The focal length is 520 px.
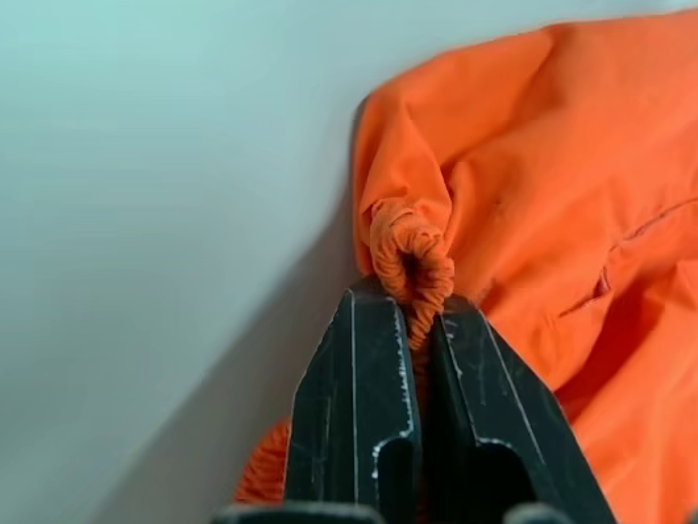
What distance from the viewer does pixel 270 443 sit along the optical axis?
8.8 centimetres

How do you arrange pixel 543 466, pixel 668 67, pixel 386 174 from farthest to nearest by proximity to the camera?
1. pixel 668 67
2. pixel 386 174
3. pixel 543 466

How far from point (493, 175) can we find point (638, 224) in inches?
2.12

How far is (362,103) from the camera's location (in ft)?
0.423

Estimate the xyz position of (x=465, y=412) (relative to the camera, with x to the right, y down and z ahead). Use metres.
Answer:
(0.014, 0.018, 0.062)

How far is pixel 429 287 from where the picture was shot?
0.259ft

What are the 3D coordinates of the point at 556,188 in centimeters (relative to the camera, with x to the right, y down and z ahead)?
(4.6, -1.6, 11.4)

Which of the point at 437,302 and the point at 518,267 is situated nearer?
the point at 437,302

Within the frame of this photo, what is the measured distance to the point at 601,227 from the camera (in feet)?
0.407

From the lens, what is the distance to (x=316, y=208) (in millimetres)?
121

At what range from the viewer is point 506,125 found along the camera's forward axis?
120 mm

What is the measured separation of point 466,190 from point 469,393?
0.058 m

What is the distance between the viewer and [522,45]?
0.125 m

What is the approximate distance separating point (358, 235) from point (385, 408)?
0.152 feet

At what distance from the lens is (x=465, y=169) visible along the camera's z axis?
0.112 m

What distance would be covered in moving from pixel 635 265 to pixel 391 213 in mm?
88

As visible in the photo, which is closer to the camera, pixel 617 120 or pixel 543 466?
pixel 543 466

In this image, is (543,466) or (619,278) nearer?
(543,466)

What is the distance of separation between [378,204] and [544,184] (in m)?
0.041

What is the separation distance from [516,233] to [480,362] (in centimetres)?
4.9

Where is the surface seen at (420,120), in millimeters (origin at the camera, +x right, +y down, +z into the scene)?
(15, -30, 111)

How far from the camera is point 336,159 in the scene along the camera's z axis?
12.5 cm

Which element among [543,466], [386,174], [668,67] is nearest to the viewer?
[543,466]
